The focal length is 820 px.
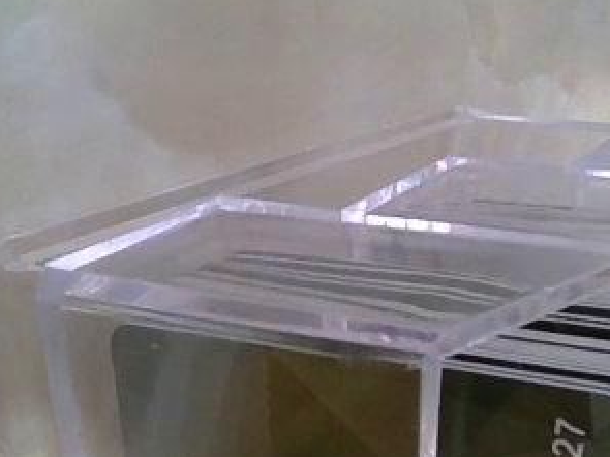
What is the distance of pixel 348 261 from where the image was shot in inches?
3.60

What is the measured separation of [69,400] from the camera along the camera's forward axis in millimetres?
93

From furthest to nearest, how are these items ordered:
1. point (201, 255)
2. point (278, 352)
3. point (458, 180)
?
point (458, 180)
point (201, 255)
point (278, 352)

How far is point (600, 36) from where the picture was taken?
0.624 ft

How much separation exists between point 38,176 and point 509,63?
103mm

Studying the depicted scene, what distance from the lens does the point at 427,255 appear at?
9.2 centimetres

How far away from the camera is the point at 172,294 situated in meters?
0.086

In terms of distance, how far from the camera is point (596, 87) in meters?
0.195

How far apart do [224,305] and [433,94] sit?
74mm

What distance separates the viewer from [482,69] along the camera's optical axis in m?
0.154

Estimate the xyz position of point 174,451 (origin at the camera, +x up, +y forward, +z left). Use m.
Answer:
(-0.024, 0.086, 0.014)

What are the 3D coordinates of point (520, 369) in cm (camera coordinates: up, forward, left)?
(-1.3, 7.5, -2.0)

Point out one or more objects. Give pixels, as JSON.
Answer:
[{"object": "clear plastic box", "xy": [445, 218]}]

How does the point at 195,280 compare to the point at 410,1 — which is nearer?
the point at 195,280

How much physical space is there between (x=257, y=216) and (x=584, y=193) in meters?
0.045

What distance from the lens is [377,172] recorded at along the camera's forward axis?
0.131m

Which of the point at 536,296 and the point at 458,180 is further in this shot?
the point at 458,180

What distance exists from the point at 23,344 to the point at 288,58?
5.2 centimetres
